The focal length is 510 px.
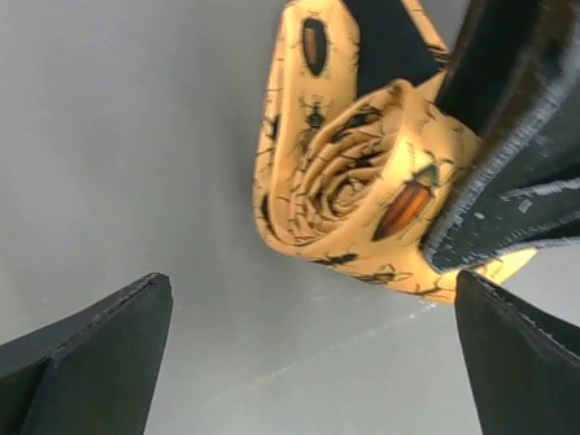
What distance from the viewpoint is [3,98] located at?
18.9cm

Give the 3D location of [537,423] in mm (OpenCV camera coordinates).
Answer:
(46, 39, 92)

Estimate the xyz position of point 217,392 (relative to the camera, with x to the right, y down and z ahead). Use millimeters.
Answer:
(-29, 71, 205)

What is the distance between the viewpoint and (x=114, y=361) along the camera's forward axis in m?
0.110

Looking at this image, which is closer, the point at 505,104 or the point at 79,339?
the point at 79,339

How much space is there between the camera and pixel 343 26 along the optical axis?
203mm

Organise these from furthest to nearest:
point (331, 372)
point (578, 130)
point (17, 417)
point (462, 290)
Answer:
point (331, 372), point (462, 290), point (578, 130), point (17, 417)

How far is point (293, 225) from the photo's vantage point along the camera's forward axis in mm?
177

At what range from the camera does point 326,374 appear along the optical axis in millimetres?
215

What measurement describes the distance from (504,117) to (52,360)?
0.112 meters

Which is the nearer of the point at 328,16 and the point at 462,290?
the point at 462,290

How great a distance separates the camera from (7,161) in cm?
18.9

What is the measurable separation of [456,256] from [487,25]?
7.0 cm

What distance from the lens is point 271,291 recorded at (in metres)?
0.210

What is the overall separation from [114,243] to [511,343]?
0.148m

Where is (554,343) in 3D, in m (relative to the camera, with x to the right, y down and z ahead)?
(0.048, 0.023, 0.090)

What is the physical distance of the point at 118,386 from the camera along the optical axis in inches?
4.43

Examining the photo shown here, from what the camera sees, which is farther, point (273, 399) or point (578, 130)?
point (273, 399)

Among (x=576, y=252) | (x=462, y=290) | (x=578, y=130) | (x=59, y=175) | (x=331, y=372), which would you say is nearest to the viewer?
(x=578, y=130)

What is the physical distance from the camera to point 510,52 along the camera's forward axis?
15.2 cm

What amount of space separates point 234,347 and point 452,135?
0.120 metres

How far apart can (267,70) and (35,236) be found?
0.363 ft

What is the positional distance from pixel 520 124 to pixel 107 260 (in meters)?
0.153
